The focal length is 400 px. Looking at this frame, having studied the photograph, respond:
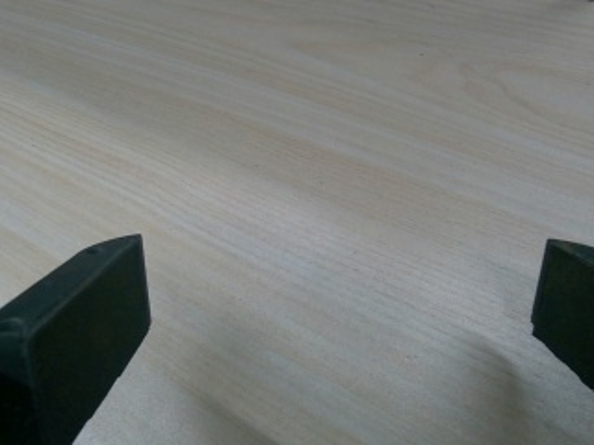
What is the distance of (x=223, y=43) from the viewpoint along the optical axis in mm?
307

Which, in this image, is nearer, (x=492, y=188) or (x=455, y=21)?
(x=492, y=188)

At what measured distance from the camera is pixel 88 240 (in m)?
0.21

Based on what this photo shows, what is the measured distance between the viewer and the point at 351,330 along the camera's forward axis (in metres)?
0.17

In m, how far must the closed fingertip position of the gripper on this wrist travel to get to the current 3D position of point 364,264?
0.08

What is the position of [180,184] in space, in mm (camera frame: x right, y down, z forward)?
(-65, -21, 229)

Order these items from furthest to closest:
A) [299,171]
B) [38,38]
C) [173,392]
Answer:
[38,38]
[299,171]
[173,392]

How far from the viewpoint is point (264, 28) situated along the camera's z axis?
0.31 m

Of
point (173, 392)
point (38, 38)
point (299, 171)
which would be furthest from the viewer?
point (38, 38)

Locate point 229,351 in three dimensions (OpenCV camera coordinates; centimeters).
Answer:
(-2.9, 5.5, 17.3)

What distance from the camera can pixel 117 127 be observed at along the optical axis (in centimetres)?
26.1

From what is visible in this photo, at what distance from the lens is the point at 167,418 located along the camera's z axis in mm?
160

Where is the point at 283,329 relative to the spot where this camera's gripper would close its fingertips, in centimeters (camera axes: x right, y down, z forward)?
(-1.7, 4.0, 6.4)

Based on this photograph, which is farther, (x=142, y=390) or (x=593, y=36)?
(x=593, y=36)

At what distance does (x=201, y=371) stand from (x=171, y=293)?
4.1 centimetres

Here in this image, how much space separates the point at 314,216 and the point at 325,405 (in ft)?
0.30

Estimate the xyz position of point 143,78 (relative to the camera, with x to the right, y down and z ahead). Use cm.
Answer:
(-10.9, -10.3, 28.9)

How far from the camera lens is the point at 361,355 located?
0.17 metres

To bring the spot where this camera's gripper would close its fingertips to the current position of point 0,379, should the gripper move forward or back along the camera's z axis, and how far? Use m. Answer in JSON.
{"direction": "back", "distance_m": 0.053}

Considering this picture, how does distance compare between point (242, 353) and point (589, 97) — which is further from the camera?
point (589, 97)

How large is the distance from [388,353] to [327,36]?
0.24m

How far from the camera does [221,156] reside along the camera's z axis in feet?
0.78

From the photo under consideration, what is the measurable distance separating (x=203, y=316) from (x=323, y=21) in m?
0.25

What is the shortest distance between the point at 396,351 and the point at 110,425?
118 millimetres

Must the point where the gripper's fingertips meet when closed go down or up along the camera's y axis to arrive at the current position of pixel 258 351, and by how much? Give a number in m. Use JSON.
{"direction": "down", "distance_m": 0.048}

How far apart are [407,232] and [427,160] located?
0.05 meters

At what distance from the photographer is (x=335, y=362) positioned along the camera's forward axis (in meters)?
0.17
